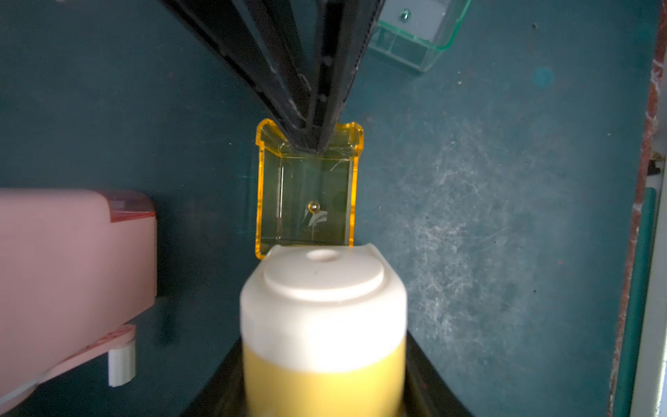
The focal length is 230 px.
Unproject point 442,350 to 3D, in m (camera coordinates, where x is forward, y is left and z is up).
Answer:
(0.131, -0.063, -0.078)

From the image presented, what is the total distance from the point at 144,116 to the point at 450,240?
0.619 feet

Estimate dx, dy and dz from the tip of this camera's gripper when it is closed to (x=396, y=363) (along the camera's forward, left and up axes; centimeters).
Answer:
(-2.9, -1.9, 0.8)

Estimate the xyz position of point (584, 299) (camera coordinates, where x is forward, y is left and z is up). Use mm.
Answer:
(126, -138, -49)

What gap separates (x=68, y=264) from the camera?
0.092 meters

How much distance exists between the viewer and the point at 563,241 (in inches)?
4.97

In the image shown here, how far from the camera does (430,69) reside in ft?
0.420

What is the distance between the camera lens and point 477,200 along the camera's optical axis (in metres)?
0.128

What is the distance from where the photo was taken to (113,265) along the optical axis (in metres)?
0.110

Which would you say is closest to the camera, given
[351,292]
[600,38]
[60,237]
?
[351,292]

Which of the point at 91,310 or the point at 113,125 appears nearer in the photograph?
the point at 91,310

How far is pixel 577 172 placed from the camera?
12.5 centimetres

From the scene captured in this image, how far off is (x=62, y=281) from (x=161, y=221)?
52 millimetres

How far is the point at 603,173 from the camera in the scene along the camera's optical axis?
124 mm

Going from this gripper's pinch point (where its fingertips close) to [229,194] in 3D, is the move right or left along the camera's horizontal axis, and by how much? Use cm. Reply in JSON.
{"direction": "left", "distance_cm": 5.9}

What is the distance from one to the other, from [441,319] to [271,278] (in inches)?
4.26

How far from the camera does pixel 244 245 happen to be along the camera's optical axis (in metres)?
0.136

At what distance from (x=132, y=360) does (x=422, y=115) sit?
202mm

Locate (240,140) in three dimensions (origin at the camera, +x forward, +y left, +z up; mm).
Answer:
(134, 52, 33)

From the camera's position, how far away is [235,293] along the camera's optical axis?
5.39 inches

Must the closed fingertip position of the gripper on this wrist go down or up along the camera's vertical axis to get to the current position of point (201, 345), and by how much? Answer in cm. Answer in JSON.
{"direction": "down", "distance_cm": 2.9}

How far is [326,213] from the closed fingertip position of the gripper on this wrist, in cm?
5.8

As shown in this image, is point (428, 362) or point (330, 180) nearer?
point (428, 362)

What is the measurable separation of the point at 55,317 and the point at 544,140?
0.234 meters

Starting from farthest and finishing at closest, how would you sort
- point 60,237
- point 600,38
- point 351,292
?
1. point 600,38
2. point 60,237
3. point 351,292

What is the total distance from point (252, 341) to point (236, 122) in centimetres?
11.1

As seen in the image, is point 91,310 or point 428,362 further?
point 91,310
